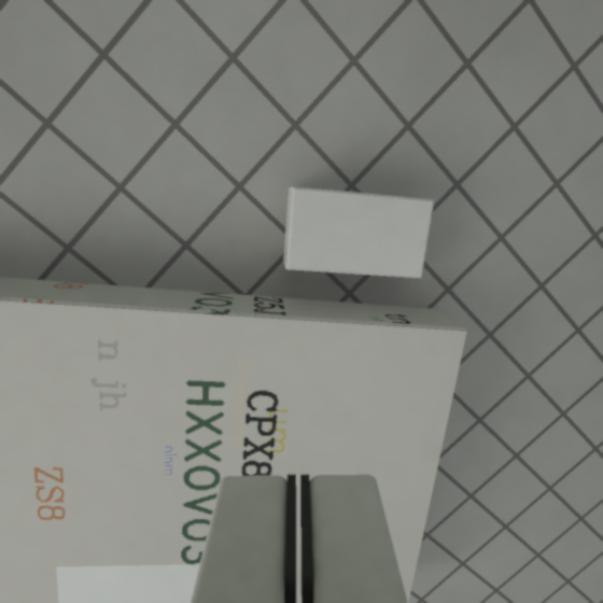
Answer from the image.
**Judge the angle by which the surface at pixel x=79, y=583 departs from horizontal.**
0°

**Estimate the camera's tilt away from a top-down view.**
16°

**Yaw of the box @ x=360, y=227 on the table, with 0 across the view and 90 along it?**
5°

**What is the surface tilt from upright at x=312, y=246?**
90°

